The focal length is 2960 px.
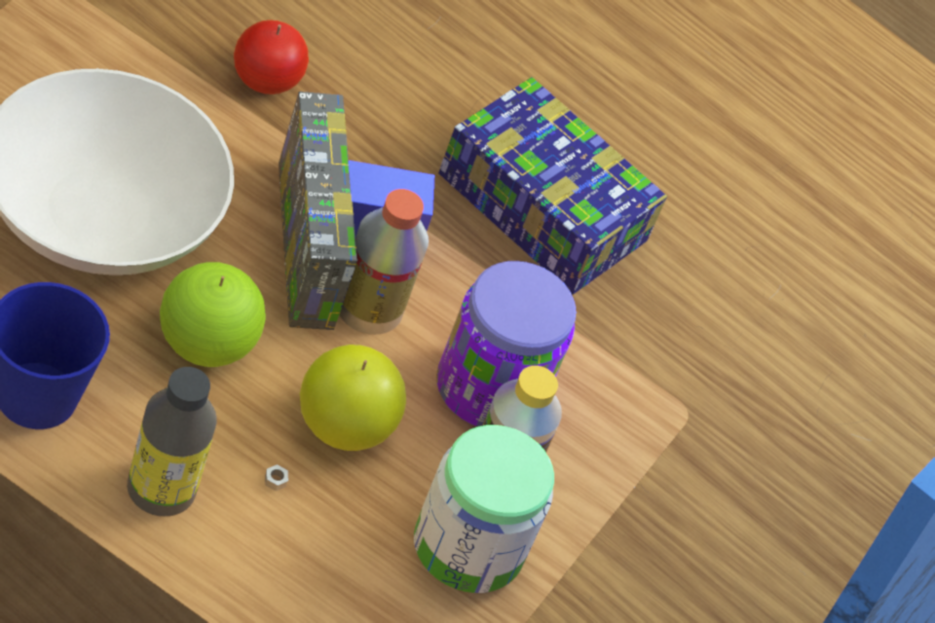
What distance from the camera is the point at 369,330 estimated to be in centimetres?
234.0

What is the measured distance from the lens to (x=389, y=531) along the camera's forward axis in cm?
223.5

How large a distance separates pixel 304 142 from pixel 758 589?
49.7 cm

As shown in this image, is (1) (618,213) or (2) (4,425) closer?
(2) (4,425)

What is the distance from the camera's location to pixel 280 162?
2.42m

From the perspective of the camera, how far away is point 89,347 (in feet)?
7.25

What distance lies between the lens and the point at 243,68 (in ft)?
8.01

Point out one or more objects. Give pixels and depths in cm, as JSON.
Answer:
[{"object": "bottle", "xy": [172, 445], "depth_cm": 212.4}]

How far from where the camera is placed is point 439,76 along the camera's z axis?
99.66 inches

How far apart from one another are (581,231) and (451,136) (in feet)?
0.46

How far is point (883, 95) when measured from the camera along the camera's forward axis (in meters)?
2.64

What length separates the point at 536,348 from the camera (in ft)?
7.32

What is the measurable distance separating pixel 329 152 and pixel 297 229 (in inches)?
2.59

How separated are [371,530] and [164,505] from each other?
0.16m

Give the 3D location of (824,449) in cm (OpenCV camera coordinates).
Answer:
(28.8, 11.1, 238.2)

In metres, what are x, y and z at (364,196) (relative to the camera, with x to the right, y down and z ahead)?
(-0.081, -0.091, 2.342)

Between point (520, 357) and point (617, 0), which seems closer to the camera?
point (520, 357)

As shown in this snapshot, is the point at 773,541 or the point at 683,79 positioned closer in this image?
the point at 773,541
